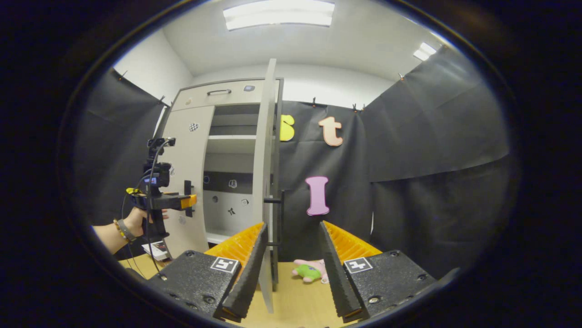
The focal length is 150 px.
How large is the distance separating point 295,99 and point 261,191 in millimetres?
1278

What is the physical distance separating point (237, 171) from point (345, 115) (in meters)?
1.050

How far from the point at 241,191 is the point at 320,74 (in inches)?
77.19

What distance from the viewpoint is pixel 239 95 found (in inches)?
20.25

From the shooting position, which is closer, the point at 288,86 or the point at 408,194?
the point at 408,194

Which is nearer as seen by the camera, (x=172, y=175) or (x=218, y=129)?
(x=172, y=175)

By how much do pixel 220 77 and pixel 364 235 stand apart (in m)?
2.765

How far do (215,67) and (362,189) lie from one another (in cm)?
261.0

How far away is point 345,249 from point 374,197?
3.583ft

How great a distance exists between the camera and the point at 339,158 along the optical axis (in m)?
1.091

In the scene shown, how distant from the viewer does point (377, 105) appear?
0.931 metres

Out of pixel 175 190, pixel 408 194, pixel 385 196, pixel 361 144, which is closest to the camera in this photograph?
pixel 175 190

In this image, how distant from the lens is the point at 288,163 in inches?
42.44

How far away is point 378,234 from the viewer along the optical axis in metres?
0.871

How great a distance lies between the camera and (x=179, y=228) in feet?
1.351

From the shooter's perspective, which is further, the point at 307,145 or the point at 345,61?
the point at 345,61

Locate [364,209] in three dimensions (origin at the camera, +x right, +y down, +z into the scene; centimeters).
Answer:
(57.3, 37.6, 100.9)

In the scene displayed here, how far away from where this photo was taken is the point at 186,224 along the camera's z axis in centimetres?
41.8

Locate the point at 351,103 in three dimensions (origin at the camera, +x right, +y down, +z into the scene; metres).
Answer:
(0.604, -0.729, 1.257)

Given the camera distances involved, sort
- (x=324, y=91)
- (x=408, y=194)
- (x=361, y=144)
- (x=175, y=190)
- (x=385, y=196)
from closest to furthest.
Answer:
(x=175, y=190) → (x=408, y=194) → (x=385, y=196) → (x=361, y=144) → (x=324, y=91)

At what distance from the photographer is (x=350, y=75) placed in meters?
1.662

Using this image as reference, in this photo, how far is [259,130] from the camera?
0.236 meters

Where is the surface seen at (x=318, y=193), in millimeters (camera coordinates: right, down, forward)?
(190, 218, 1033)
